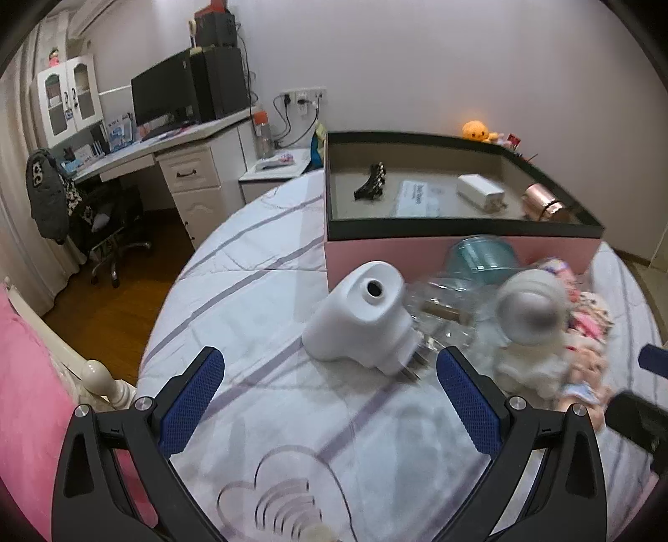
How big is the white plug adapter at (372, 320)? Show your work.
Real size ≈ 5.2 cm
Edge pixels: (345, 359), (403, 278)
Size in the image = √((403 - 345)² + (359 - 278)²) = 100 px
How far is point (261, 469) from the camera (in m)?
0.096
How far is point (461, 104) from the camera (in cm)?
96.4
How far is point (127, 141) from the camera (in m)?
1.290
